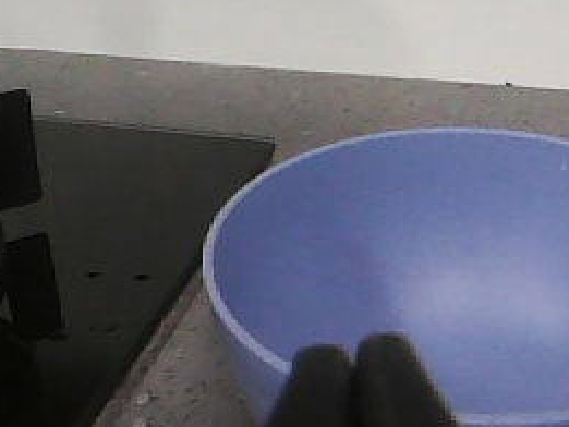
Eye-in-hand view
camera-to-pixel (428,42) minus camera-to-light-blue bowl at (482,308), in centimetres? 24.0 centimeters
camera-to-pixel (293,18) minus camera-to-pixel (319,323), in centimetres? 26.6 centimeters
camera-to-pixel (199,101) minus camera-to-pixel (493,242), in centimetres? 20.8 centimeters
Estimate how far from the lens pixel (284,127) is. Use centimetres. 53.3 centimeters
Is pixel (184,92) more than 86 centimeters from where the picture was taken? No
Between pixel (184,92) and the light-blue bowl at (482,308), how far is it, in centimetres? 26.8 centimeters
